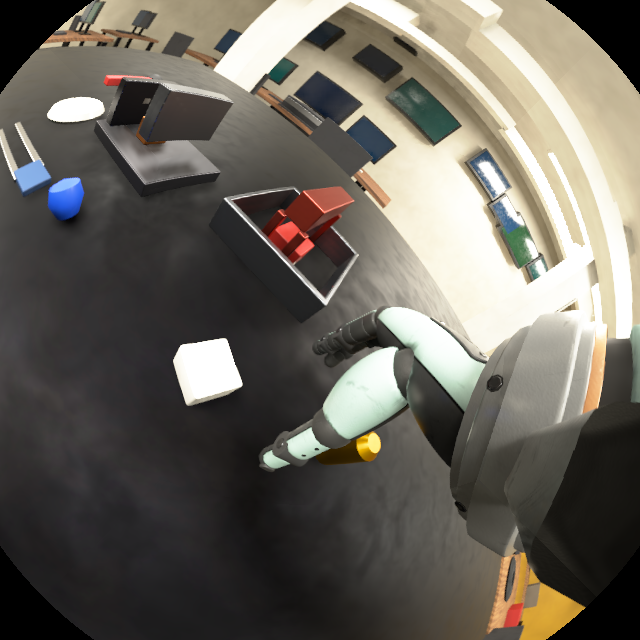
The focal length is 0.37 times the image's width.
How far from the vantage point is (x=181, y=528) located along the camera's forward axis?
0.278 ft

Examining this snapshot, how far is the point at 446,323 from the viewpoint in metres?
0.79

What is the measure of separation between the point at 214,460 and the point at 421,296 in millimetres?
693

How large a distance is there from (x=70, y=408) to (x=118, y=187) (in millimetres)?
210

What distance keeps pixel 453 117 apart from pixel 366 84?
1.71 meters

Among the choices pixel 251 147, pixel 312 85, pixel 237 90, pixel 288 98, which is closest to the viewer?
pixel 251 147

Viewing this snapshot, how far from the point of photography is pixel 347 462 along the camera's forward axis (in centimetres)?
16.3

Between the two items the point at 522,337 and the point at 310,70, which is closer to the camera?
the point at 522,337

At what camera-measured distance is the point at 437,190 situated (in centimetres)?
355.8

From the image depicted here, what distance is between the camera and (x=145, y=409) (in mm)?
111

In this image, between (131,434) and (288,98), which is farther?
(288,98)

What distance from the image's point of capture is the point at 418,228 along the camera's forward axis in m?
4.10

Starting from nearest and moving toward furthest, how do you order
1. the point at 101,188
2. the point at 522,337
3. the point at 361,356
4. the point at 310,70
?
the point at 522,337 → the point at 101,188 → the point at 361,356 → the point at 310,70

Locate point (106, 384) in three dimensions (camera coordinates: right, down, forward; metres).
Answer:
(-0.131, 0.040, 0.099)

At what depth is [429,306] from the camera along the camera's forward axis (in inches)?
27.52

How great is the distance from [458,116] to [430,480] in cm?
508.4

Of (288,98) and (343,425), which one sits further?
(288,98)

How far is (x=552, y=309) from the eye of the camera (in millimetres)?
1583

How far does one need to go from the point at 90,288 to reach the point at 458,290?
5.38m

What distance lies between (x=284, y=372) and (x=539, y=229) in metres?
5.58

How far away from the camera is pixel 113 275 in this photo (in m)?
0.13

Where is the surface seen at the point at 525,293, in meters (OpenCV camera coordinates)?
(2.150, -0.277, 1.801)

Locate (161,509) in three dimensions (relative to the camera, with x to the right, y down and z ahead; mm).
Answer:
(-94, 112, 85)
